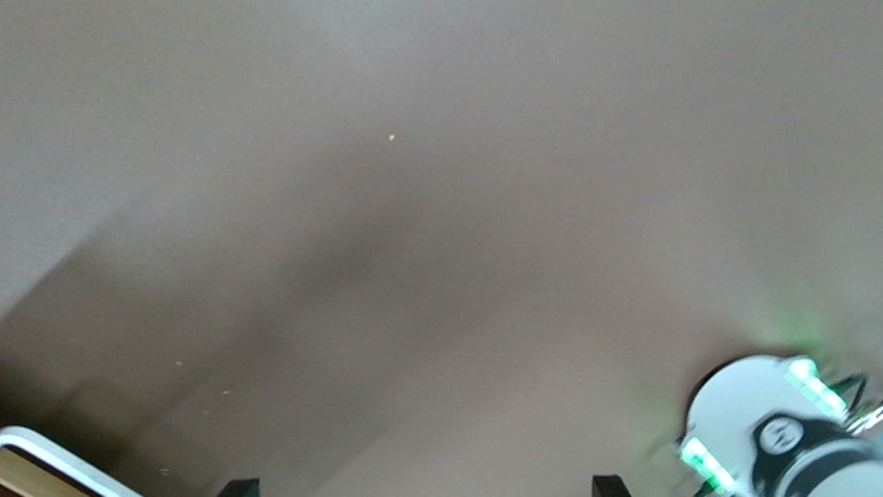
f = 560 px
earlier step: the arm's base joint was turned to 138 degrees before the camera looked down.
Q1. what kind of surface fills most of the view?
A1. a plain, smooth greyish-brown surface

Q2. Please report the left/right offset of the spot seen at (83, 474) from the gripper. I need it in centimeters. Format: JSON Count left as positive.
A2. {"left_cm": 28}

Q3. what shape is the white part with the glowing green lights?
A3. rounded, with a curved edge

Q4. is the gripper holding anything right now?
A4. no, there's nothing between the two dark tips at the bottom edge.

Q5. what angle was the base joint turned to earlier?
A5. it was turned to 138 degrees.

